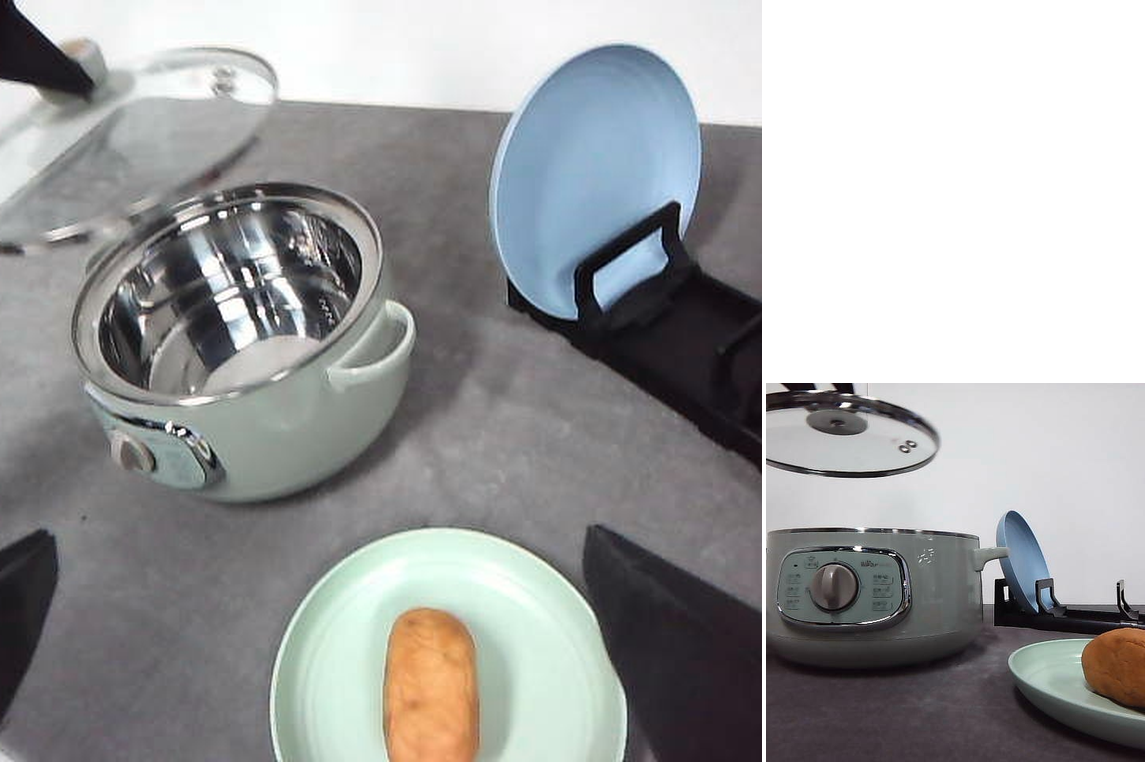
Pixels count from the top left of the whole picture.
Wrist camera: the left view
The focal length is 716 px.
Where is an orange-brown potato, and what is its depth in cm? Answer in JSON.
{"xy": [433, 688], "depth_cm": 38.5}
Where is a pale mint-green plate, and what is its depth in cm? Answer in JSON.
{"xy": [330, 658], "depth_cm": 45.3}
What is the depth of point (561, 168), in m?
0.552
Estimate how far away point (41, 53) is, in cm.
45.6
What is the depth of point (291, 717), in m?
0.429
